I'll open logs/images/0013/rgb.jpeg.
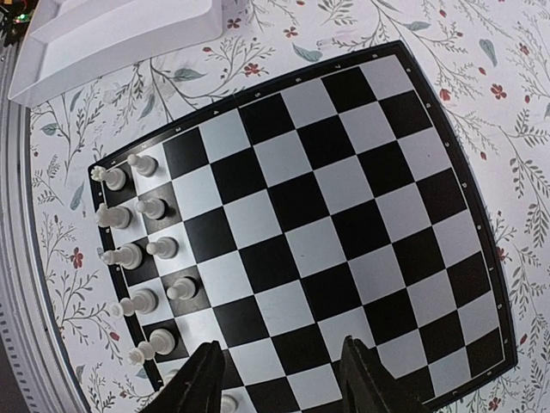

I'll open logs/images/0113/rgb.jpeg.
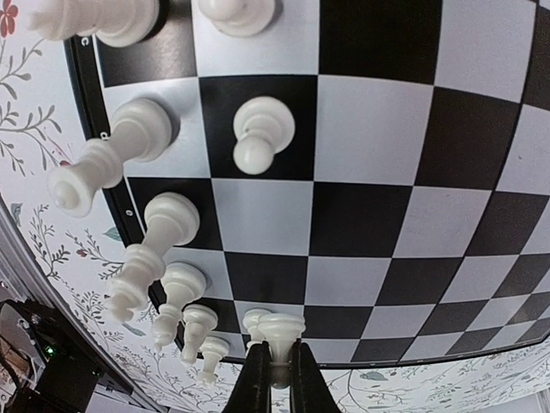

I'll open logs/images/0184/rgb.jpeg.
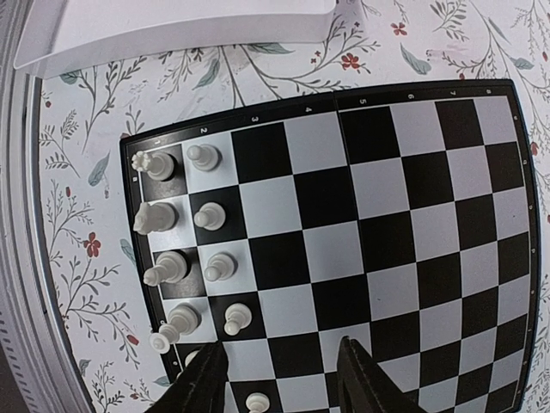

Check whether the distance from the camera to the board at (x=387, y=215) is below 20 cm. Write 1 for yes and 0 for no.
1
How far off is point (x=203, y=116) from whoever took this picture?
17.0 cm.
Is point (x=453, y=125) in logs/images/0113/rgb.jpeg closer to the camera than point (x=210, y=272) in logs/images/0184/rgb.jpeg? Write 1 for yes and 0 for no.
1
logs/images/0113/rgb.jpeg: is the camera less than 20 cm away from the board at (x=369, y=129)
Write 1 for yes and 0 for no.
1
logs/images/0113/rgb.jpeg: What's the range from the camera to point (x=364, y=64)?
6.6 cm.
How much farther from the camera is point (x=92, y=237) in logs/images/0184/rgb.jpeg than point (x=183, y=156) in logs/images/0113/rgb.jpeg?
10.9 cm.
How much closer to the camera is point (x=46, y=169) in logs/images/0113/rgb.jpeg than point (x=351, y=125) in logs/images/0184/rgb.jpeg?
4.8 cm.
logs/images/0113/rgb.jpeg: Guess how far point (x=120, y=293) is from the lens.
6.6 cm.
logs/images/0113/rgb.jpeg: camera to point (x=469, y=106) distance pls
6.7 cm.
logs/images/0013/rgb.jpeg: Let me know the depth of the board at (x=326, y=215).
18.7 cm.
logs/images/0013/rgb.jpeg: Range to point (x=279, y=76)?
20.4 cm.
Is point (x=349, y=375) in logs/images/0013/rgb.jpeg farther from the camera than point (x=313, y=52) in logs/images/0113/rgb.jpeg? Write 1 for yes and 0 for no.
1
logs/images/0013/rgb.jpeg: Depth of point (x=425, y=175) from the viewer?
18.2 cm.
